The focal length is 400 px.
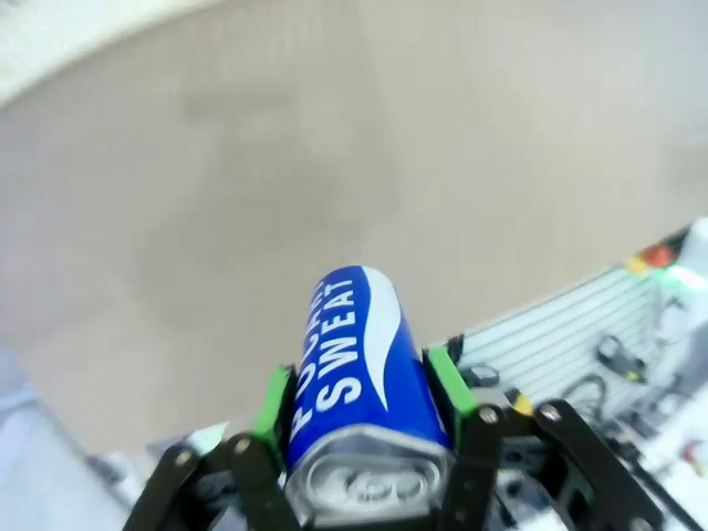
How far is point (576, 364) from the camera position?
637 millimetres

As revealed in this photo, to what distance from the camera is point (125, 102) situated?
246mm

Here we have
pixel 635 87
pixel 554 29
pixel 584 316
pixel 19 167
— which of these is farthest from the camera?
pixel 584 316

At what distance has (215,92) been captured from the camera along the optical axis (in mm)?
261

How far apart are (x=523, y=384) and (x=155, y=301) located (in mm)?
572

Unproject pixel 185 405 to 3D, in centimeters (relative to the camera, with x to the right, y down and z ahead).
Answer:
(-16.1, 12.7, 34.5)

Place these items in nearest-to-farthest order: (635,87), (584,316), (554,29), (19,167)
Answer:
(19,167)
(554,29)
(635,87)
(584,316)

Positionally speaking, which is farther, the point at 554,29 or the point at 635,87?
the point at 635,87

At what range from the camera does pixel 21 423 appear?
1.075 metres

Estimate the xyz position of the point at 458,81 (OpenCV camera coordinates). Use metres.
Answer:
(0.086, -0.157, 0.298)

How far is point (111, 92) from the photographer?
0.787ft

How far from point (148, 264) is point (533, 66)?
1.228 feet

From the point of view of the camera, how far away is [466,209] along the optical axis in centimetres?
34.2

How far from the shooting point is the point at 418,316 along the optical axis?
36.9cm

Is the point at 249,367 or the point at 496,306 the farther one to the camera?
the point at 496,306

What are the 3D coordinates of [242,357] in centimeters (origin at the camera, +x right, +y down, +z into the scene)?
(-9.9, 7.6, 34.2)

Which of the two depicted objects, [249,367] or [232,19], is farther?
[249,367]

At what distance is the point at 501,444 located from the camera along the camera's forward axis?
9.0cm

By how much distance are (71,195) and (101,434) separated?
245mm

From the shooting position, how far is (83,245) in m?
0.274

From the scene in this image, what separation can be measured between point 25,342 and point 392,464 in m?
0.372

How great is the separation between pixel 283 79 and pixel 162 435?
1.141ft

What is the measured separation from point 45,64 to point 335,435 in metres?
0.321
